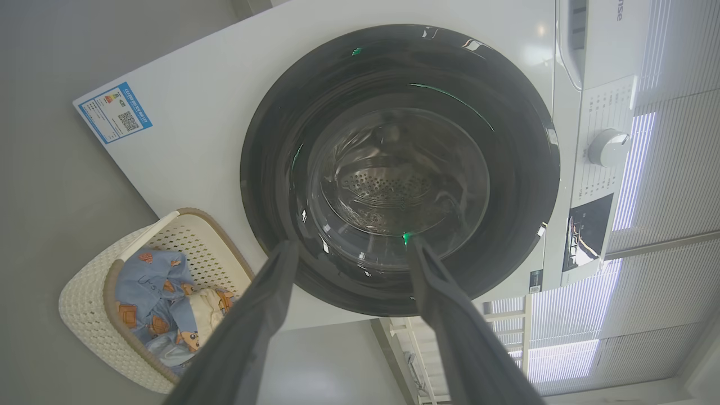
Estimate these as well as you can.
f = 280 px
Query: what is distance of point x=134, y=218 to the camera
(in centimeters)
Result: 47.9 centimeters
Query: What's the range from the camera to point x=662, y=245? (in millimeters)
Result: 1386 millimeters
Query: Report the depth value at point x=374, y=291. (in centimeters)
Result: 50.9 centimeters
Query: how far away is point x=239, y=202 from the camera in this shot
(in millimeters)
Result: 467 millimeters
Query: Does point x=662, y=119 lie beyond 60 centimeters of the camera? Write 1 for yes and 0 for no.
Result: 1
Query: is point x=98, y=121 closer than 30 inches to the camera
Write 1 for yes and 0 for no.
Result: 1
